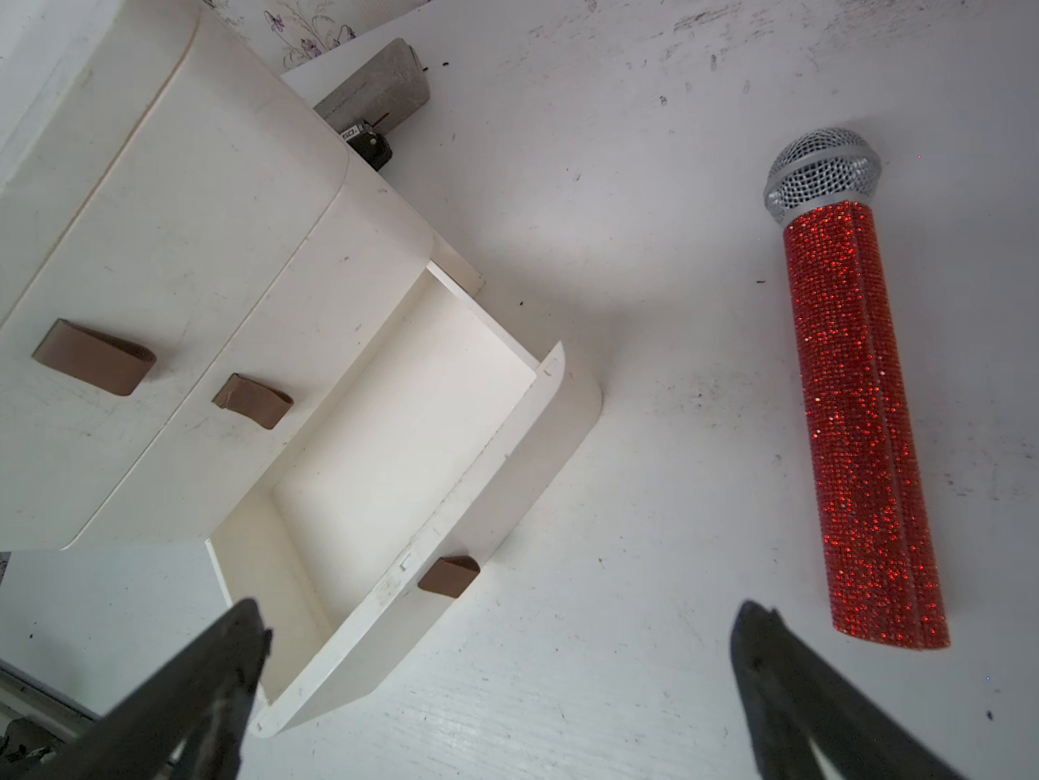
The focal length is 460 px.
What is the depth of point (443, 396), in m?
0.347
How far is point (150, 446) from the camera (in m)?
0.246
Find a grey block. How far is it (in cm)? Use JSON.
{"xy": [375, 88], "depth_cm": 45.1}
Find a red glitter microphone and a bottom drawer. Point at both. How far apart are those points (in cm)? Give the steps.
Red glitter microphone: at (853, 397), depth ≈ 21.0 cm
Bottom drawer: at (469, 497), depth ≈ 23.9 cm
Offset across the image ≈ 18.2 cm
Depth offset = 23.9 - 21.0 = 2.9 cm
Straight-line distance = sqrt(offset across the image^2 + depth offset^2) = sqrt(18.2^2 + 2.9^2) = 18.4 cm
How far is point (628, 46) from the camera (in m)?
0.368
